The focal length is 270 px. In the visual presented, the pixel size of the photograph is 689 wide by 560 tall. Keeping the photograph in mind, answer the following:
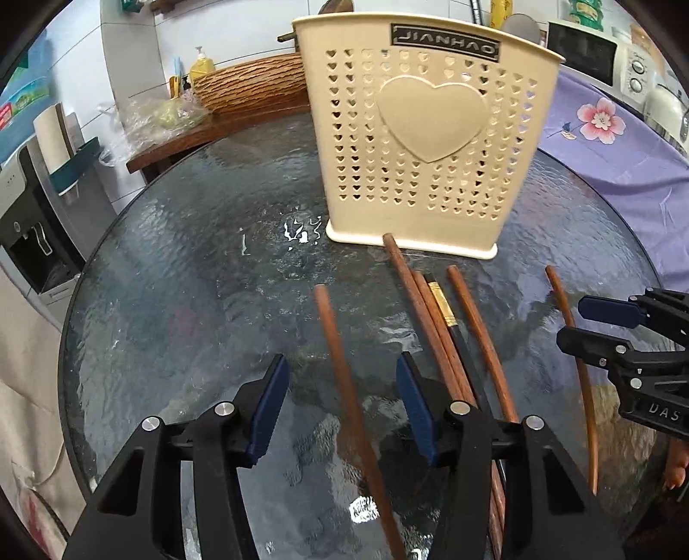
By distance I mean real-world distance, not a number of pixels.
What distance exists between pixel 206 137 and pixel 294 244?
558 mm

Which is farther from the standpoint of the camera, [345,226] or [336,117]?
[345,226]

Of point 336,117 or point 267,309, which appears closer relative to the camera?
point 336,117

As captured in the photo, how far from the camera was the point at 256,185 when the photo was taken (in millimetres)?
269

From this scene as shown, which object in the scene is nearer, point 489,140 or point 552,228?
point 489,140

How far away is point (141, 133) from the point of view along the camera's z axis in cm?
46.4

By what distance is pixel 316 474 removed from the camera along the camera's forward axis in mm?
103

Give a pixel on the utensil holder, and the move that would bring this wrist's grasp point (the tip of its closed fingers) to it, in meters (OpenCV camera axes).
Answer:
(426, 147), offset (0.046, -0.113, -0.006)

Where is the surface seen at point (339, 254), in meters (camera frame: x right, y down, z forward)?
(-0.003, -0.025, 0.190)

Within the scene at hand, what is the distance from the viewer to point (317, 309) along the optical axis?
6.36 inches

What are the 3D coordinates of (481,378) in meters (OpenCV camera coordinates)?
(0.076, 0.049, 0.126)

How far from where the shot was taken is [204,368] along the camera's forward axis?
0.453 ft

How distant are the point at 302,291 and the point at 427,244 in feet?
0.312

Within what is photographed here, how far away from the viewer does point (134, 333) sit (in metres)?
0.154

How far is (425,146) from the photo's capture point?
4.91 inches

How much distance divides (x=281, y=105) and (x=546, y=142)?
2.268 ft

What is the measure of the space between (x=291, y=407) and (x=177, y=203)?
0.282 metres

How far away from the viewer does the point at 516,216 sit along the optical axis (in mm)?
216
